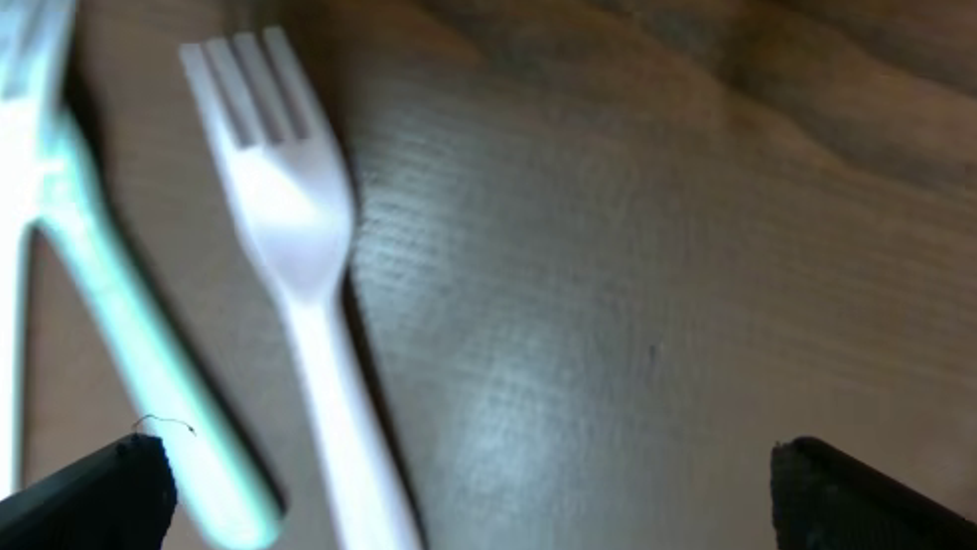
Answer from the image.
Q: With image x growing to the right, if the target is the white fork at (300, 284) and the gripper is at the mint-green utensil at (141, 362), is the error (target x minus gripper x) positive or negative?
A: positive
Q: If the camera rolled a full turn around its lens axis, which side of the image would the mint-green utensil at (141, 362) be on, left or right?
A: left
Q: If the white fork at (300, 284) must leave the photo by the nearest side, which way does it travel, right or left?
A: left
